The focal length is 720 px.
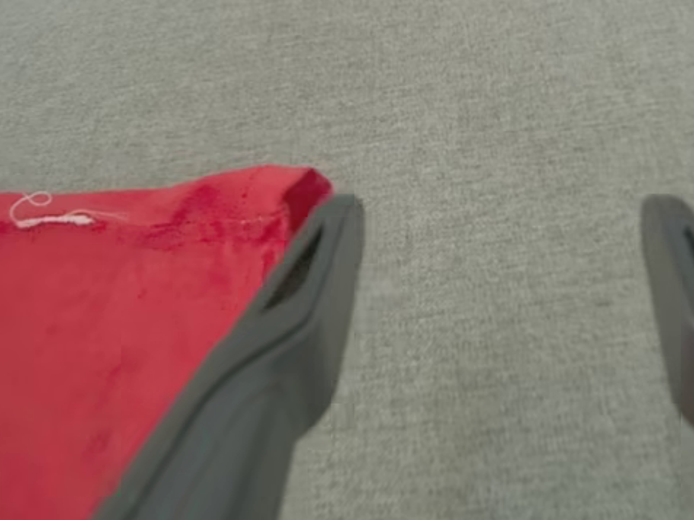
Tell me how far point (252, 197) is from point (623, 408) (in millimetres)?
110

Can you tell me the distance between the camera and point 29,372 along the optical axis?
0.199 m

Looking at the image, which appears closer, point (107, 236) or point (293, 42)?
point (107, 236)

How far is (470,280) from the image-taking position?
17.7 cm

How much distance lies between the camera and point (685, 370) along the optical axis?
82 mm

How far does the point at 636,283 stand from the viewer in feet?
0.533

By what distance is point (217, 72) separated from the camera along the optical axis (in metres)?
0.259

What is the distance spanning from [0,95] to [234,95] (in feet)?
0.331

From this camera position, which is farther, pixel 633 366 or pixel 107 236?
pixel 107 236

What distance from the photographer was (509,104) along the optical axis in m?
0.207

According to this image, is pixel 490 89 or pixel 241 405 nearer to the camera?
pixel 241 405

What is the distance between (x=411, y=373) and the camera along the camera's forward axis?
0.168m

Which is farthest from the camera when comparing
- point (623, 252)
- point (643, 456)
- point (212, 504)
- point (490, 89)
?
point (490, 89)

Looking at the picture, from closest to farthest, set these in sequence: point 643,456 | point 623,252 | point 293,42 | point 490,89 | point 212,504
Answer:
point 212,504, point 643,456, point 623,252, point 490,89, point 293,42

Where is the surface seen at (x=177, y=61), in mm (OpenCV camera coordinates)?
(-61, -73, 270)

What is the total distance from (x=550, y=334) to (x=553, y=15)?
120 mm

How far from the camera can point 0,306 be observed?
0.708 ft

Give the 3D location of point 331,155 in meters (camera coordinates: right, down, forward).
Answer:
(-0.004, -0.031, 0.215)

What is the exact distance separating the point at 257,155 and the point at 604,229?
107 millimetres

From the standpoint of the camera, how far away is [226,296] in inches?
7.54

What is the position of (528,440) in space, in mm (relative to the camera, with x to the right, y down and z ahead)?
(38, 38, 152)

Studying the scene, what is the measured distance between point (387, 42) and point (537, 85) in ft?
0.196

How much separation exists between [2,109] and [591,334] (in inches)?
9.02
